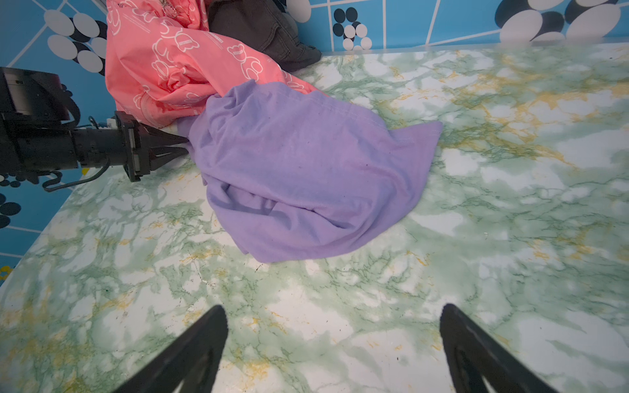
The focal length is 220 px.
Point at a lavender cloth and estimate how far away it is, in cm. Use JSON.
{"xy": [313, 177], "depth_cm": 32.4}
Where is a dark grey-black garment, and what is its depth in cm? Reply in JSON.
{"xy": [252, 21], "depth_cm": 42.6}
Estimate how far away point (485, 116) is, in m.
0.319
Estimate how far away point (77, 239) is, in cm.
41.3
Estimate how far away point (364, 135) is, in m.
0.336
